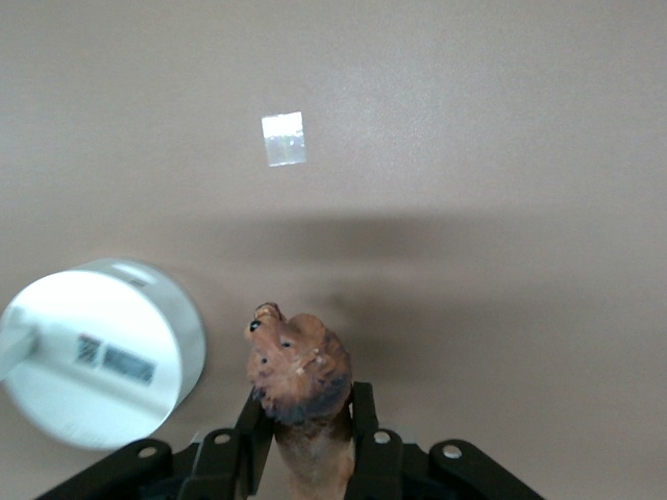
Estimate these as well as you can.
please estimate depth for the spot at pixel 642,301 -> 251 mm
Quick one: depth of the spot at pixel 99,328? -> 249 mm
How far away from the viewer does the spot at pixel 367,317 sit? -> 267 mm
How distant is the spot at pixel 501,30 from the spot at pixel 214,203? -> 199 mm
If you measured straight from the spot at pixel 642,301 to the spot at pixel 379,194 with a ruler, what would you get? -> 178 mm
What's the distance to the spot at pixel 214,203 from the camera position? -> 259 mm
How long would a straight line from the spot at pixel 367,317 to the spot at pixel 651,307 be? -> 179 mm
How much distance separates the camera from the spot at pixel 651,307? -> 251 mm
